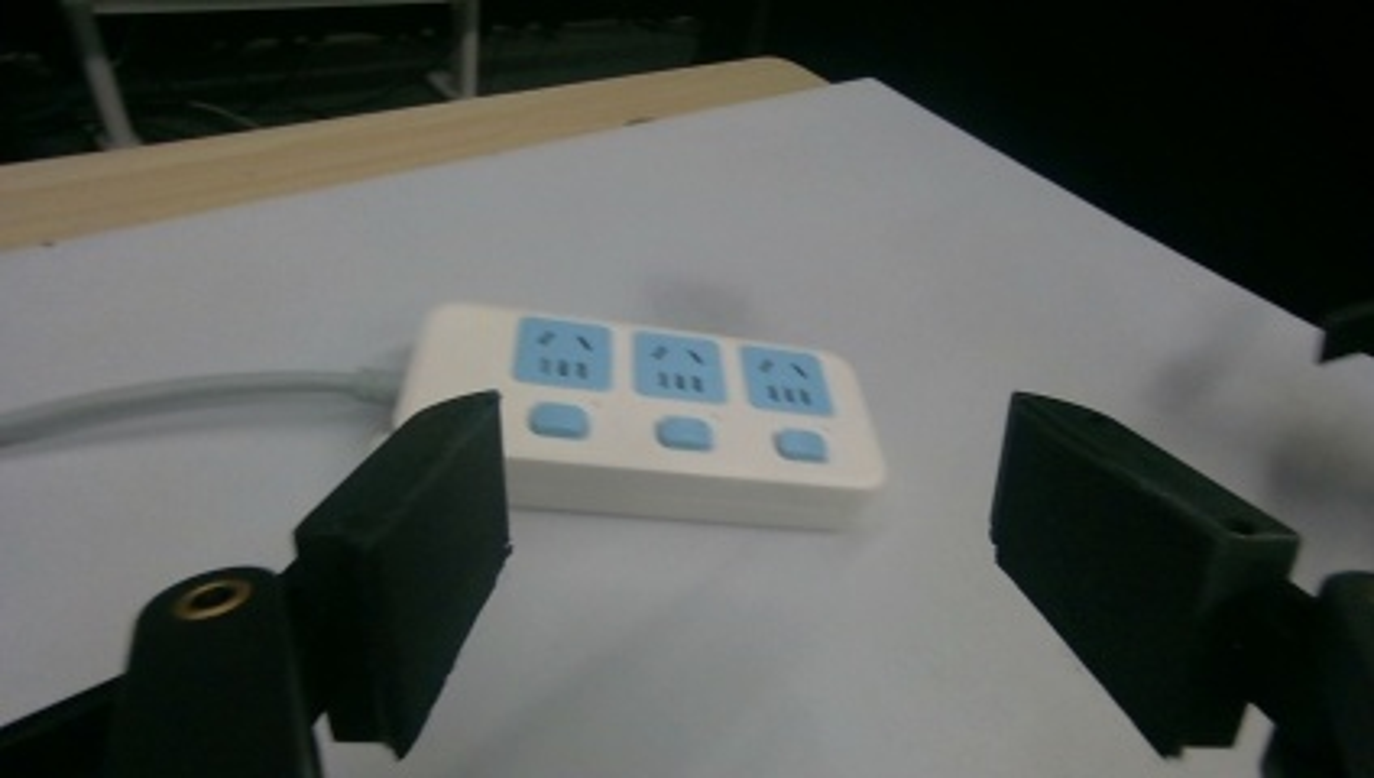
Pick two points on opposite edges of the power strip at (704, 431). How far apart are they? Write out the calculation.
Physical span ≈ 16.5 cm
Edges: (402, 393), (878, 453)
Span in pixels = √((878 − 402)² + (453 − 393)²) = 480 px
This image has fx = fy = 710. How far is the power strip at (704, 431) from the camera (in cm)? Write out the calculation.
Depth = focal length × physical span / span in pixels = 710 × 16.5 / 480 = 24.4 cm
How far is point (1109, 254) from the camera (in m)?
0.491
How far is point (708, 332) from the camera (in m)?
0.329
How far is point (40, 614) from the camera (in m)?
0.184
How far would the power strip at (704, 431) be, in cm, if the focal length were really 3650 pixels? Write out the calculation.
Depth = focal length × physical span / span in pixels = 3650 × 16.5 / 480 = 125.5 cm
